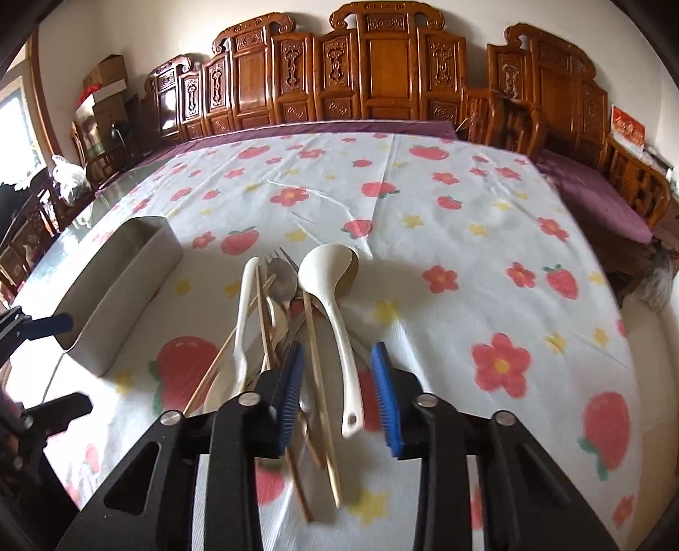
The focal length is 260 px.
The spot at (305, 422) has a depth from the camera of 6.1 inches.
From the lens, the spot at (273, 446) is about 2.4 inches away.
Of the two, the spot at (488, 387) and the spot at (526, 330), the farther is the spot at (526, 330).
The camera sees the spot at (397, 408) at a depth of 3.0 inches.
In the depth comparison of the spot at (552, 270) and the spot at (418, 401), the closer one is the spot at (418, 401).
